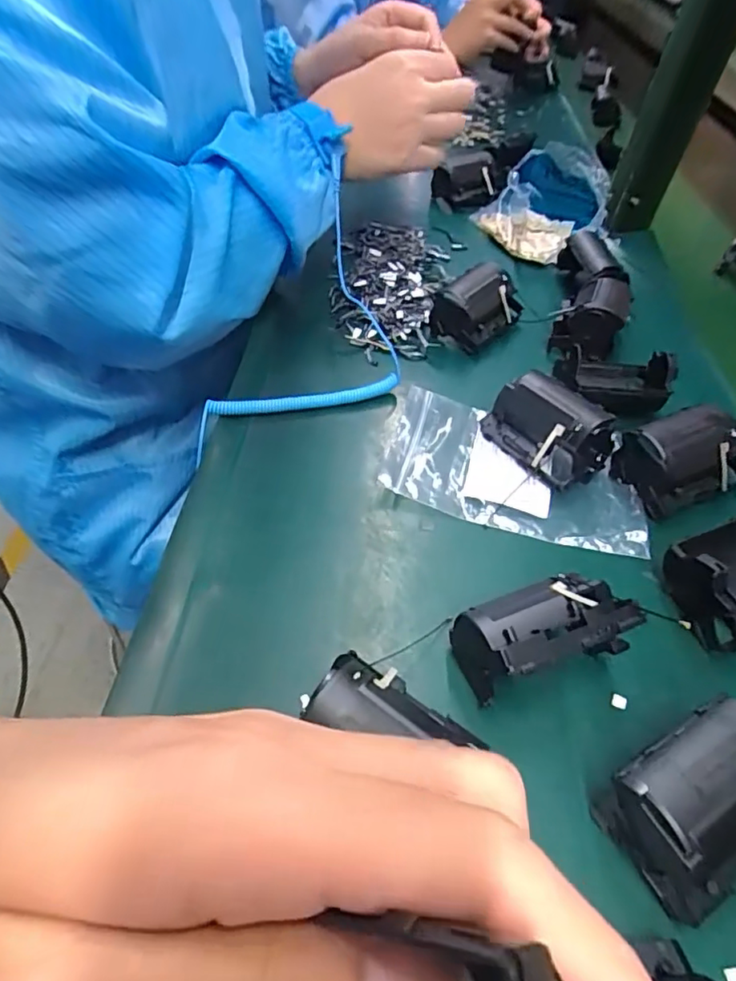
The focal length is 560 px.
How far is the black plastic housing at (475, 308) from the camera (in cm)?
43.9
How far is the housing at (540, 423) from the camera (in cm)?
34.9
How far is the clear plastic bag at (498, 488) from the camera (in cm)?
34.4
